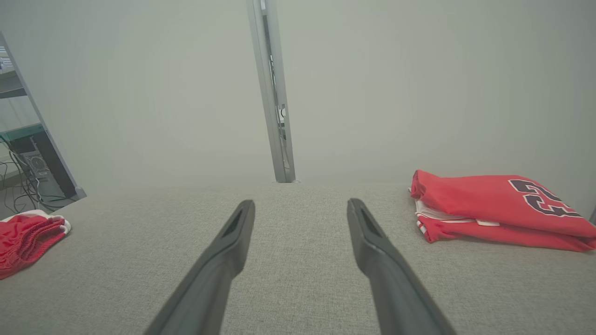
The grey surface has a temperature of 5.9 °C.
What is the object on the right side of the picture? A folded red jersey
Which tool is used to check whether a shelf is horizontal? A spirit level
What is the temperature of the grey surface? 5.9 °C
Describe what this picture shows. Two gripper fingers reach over a flat grey surface with red fabric on either side, in front of a plain pale wall with a metal strip running up it.
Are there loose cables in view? Yes, there are some dark cables at the left edge.
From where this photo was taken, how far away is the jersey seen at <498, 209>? Roughly 28.7 centimetres.
